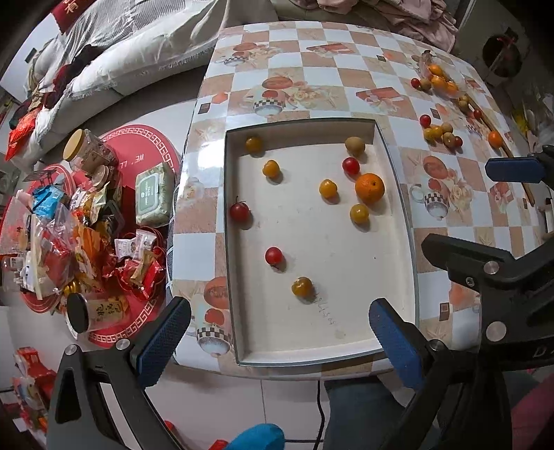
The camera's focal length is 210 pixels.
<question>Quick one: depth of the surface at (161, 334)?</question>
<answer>75 millimeters</answer>
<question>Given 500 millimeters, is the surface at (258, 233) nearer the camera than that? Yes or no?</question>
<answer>Yes</answer>
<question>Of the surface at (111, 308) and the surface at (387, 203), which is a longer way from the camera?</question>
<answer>The surface at (111, 308)</answer>
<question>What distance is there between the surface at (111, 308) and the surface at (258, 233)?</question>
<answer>452 millimeters</answer>
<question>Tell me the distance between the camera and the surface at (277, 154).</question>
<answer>286 millimeters</answer>
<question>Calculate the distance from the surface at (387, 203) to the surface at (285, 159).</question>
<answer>149 millimeters</answer>
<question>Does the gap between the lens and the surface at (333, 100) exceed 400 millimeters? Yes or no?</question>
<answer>No</answer>
